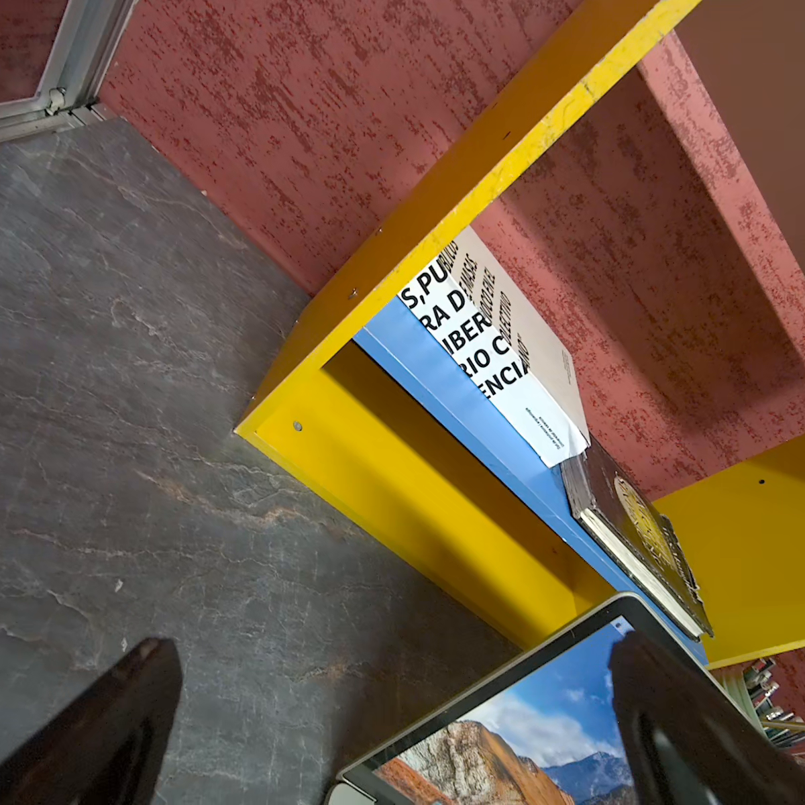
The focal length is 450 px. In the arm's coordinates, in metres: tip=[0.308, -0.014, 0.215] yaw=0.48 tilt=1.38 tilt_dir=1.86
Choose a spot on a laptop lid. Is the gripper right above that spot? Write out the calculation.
Laptop lid: pixel (506, 754)
Spot straight below the gripper: (52, 796)
Error right in the picture: about 0.200 m
Error up in the picture: about 0.028 m
Picture right, in the arm's axes = (cos(yaw), sin(yaw)) = (cos(0.48), sin(0.48)) = (0.887, 0.462)
Picture up, in the arm's axes = (-sin(yaw), cos(yaw)) = (-0.462, 0.887)
Move = error right * picture right + error up * picture up = 0.200 * (0.887, 0.462) + 0.028 * (-0.462, 0.887) = (0.164, 0.117) m
Goal = tip + move = (0.308, -0.014) + (0.164, 0.117) = (0.472, 0.103) m
Length of the move = sqrt(0.164^2 + 0.117^2) = 0.201 m
Lined up (within 0.02 m)? 0.201 >= 0.02, so no
